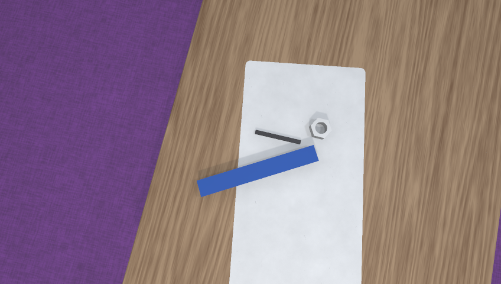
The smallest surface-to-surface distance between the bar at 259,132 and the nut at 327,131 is 2.5 cm.
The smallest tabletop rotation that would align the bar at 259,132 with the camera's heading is 77°.
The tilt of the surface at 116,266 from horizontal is 0°.
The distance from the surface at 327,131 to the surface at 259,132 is 14.1 cm.
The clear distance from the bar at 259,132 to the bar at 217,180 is 1.1 cm.
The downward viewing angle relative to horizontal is 82°.
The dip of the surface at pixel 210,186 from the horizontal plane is 0°.
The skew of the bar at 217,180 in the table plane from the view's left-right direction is 17°.
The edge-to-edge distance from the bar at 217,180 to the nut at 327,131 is 2.0 cm.
